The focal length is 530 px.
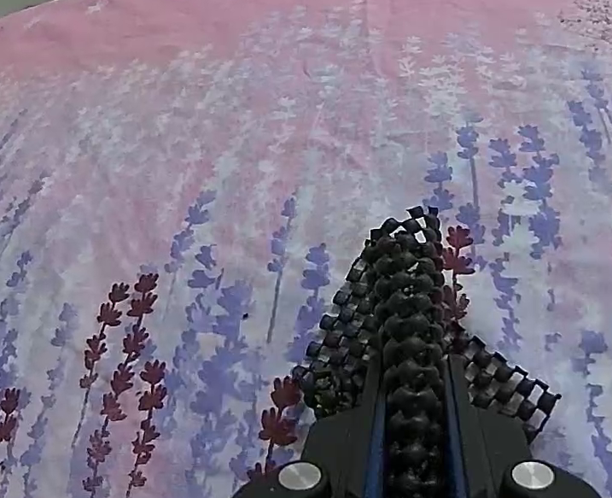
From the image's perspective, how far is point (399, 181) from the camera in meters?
0.176

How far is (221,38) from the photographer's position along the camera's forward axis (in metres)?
0.271

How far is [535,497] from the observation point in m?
0.063

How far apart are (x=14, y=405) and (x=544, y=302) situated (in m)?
0.167

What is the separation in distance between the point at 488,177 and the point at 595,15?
15.3 centimetres

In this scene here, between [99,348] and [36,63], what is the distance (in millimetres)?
256

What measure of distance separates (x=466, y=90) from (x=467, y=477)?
0.171m

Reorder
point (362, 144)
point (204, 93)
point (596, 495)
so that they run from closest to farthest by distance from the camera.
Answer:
1. point (596, 495)
2. point (362, 144)
3. point (204, 93)

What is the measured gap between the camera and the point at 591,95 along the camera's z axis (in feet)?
0.625

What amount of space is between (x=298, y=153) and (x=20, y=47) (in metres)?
0.300

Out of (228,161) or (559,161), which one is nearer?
(559,161)

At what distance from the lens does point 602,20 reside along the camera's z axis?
0.760ft

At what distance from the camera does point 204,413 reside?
13.5 cm

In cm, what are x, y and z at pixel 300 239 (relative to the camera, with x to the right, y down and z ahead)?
(-0.2, -0.3, 16.7)

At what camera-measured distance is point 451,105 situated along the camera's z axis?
19.8 cm

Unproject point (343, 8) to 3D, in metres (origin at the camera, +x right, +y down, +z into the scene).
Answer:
(0.016, -0.133, 0.271)

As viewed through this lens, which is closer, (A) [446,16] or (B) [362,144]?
(B) [362,144]

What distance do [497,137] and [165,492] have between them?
16.1 centimetres

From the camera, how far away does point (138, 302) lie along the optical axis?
0.536 ft

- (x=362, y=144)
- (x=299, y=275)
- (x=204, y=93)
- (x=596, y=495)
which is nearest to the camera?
(x=596, y=495)

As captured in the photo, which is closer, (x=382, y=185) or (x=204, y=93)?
(x=382, y=185)

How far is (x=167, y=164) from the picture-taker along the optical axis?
20.6cm

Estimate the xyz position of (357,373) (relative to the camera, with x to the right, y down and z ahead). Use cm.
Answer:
(1.1, 2.9, 12.1)
